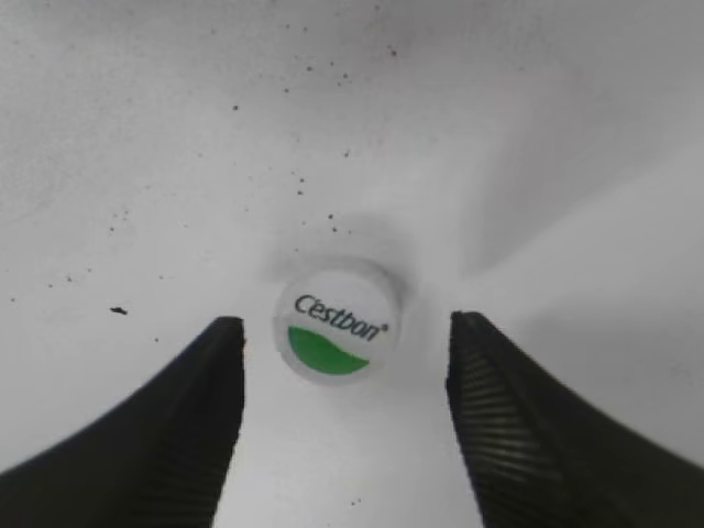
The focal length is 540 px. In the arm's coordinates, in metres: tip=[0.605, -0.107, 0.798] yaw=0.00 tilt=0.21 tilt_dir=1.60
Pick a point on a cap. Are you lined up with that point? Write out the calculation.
Cap: pixel (336, 319)
Going straight down, the gripper lands at: (348, 339)
Error right in the image ≈ -0.003 m
Error up in the image ≈ 0.005 m
Image right, in the arm's axes = (cos(yaw), sin(yaw)) = (cos(0.00), sin(0.00)) = (1.000, 0.000)
Image up, in the arm's axes = (-sin(yaw), cos(yaw)) = (0.000, 1.000)
Move = error right × image right + error up × image up = -0.003 × (1.000, 0.000) + 0.005 × (0.000, 1.000) = (-0.003, 0.005) m
Target = tip + move = (0.605, -0.107) + (-0.003, 0.005) = (0.602, -0.102) m
Distance to move = √((-0.003)² + 0.005²) = 0.006 m
Lined up (within 0.02 m)? 0.006 < 0.02, so yes
